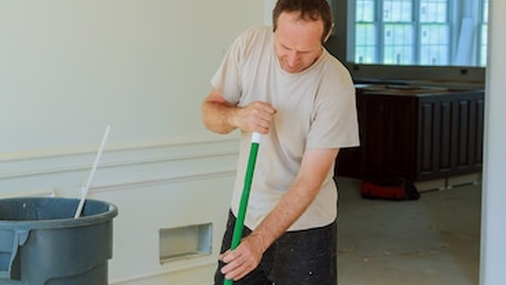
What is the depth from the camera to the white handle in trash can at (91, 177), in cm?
349.6
